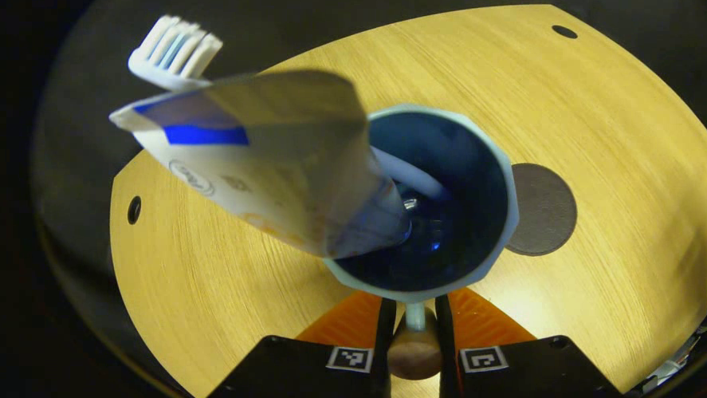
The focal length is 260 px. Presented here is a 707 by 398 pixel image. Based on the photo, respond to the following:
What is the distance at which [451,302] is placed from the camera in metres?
0.098

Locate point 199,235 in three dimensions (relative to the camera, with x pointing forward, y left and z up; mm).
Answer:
(266, 190, -54)

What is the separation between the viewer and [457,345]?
0.069m

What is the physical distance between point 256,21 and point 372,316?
41.2 centimetres

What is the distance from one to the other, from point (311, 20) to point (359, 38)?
0.089 meters

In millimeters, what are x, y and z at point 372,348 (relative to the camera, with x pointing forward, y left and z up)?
(75, -3, -59)

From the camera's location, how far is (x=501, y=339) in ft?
0.218

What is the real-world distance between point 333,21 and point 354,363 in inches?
17.66

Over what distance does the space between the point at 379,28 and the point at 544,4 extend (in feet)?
1.433

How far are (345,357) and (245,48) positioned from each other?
434 mm

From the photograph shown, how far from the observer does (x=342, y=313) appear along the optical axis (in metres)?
0.100

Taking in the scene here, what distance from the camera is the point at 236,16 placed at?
24.4cm

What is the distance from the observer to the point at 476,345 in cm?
6.6

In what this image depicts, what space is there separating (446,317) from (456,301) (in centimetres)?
1.5

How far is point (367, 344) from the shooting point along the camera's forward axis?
7.7 cm

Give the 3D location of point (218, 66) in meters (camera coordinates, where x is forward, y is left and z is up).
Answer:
(0.322, 0.238, 0.227)

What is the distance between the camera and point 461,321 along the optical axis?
0.274 feet

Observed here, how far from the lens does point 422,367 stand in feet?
0.216
